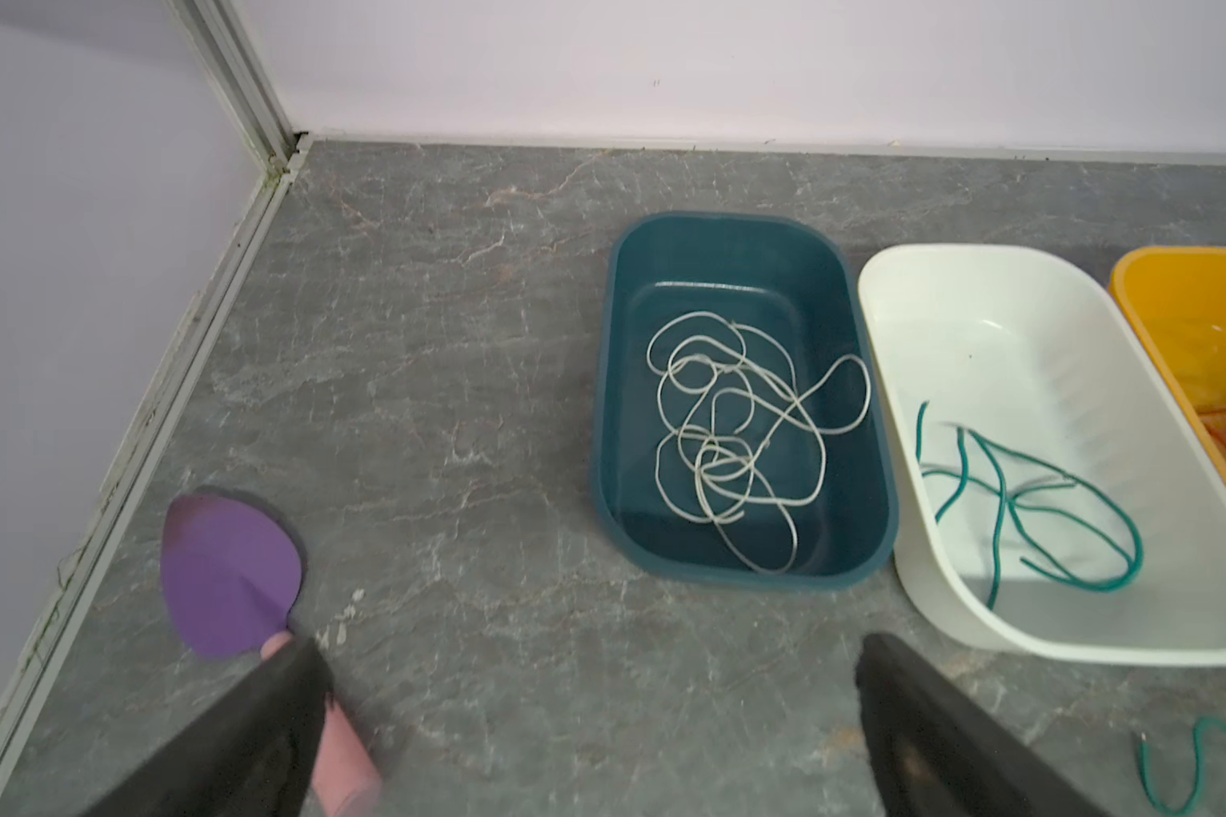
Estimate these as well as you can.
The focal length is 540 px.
Rotating the image by a full turn, which half holds the white plastic tub near 999,337, right or left?
=> right
Would it be wrong to say the part of the yellow tub near 1197,300 is in the left half of the picture?
=> yes
